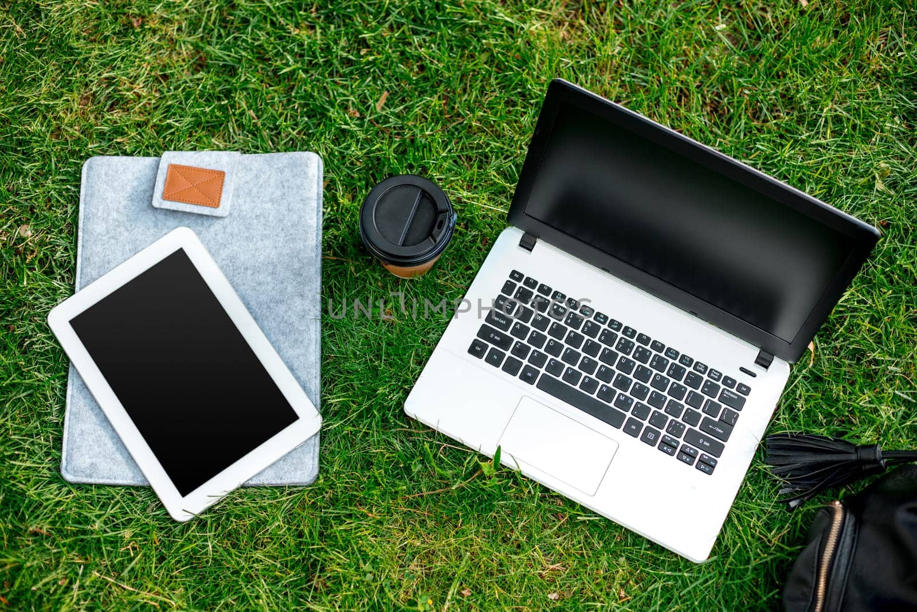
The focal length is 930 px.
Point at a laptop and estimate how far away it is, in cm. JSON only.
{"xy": [635, 318], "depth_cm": 93.6}
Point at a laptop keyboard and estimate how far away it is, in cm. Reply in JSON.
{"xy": [611, 371], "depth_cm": 92.5}
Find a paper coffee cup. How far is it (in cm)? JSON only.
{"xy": [406, 224], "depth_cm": 90.5}
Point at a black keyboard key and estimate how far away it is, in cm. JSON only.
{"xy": [580, 401], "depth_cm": 91.9}
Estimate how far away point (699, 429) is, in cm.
91.7
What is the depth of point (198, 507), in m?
0.944
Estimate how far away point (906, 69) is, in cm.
106.1
